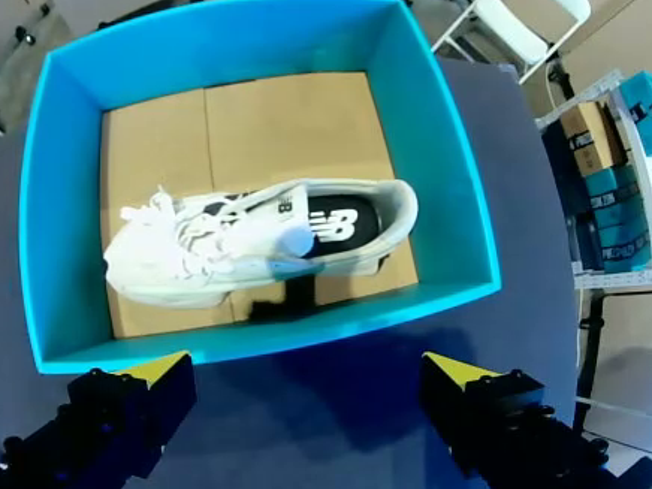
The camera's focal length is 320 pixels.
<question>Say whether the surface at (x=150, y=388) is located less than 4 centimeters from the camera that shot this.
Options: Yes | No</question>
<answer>No</answer>
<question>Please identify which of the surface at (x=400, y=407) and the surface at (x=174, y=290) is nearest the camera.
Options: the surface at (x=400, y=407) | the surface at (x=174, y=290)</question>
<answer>the surface at (x=174, y=290)</answer>
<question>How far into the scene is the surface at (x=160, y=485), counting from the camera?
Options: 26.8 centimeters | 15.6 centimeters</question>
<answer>26.8 centimeters</answer>
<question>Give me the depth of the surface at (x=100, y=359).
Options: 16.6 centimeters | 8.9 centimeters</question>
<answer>16.6 centimeters</answer>
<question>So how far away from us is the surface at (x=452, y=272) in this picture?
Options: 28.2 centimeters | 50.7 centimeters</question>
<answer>28.2 centimeters</answer>
